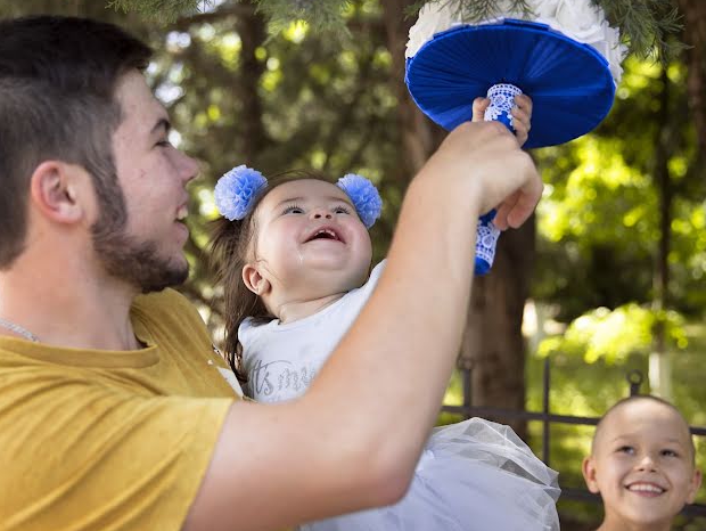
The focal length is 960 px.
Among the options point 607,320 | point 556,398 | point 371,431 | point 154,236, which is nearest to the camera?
point 371,431

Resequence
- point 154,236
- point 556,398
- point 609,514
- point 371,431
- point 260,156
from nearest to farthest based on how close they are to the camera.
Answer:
point 371,431 < point 154,236 < point 609,514 < point 260,156 < point 556,398

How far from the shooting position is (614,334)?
9265 millimetres

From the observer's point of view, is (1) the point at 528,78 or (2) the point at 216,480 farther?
(1) the point at 528,78

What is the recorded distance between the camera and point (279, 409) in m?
1.24

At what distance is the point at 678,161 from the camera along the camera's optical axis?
9.93 m

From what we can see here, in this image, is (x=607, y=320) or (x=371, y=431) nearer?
(x=371, y=431)

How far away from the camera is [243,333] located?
2732 millimetres

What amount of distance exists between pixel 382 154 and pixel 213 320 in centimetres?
210

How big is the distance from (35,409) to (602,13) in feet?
3.45

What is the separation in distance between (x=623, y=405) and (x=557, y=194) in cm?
895

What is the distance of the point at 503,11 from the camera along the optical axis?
58.4 inches

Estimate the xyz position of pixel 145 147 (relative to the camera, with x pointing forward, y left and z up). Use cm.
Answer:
(153, 33, 19)

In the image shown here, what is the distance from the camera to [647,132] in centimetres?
896

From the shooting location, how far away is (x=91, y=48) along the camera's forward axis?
5.03 ft

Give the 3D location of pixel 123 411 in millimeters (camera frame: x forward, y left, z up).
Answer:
(1296, 308, -196)

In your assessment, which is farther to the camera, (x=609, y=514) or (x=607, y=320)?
(x=607, y=320)

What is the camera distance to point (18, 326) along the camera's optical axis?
150cm

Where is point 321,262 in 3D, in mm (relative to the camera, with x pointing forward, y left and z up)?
(2574, 84, 8)

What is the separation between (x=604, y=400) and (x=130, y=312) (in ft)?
40.0

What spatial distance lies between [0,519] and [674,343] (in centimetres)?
1103

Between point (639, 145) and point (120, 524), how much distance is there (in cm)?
871

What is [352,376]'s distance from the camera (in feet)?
3.93
